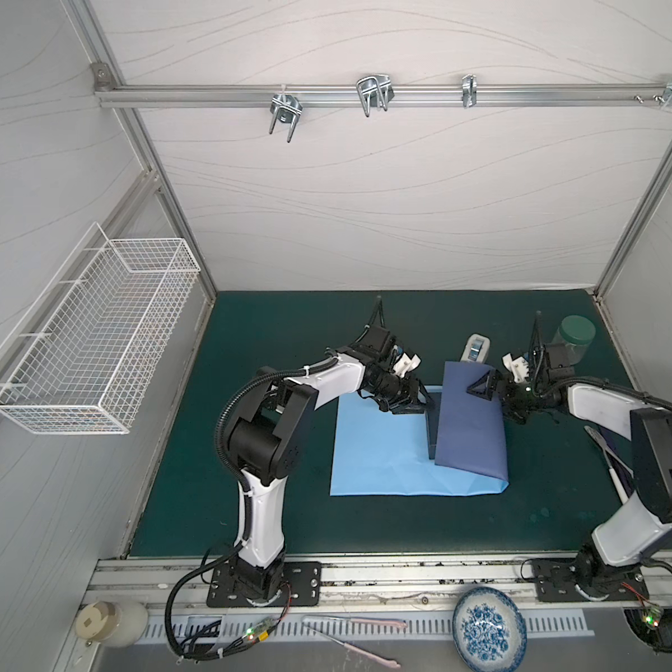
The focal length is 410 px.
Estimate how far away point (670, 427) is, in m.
0.535
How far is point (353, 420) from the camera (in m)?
0.969
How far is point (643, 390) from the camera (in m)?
1.091
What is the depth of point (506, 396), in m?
0.848
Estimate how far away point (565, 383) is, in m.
0.688
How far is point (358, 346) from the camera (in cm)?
82.9
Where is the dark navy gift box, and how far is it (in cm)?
(432, 413), 91.3 cm
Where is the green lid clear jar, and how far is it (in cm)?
(576, 332), 100.9 cm
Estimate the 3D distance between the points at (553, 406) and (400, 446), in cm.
35.2
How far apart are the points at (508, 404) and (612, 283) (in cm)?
63.6
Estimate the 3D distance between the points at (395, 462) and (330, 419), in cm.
18.6
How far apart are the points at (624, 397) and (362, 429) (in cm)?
56.3
